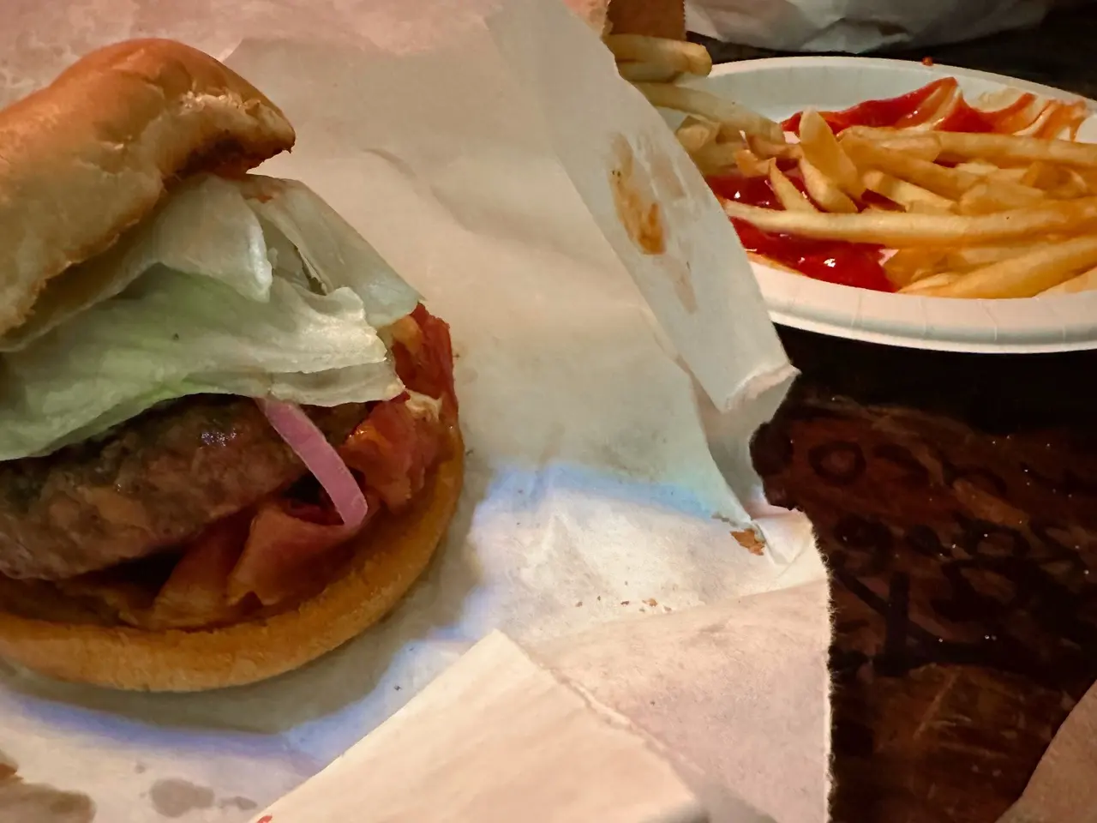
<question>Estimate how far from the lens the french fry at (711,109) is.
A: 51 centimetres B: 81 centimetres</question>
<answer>A</answer>
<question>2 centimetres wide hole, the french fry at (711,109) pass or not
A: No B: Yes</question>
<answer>B</answer>
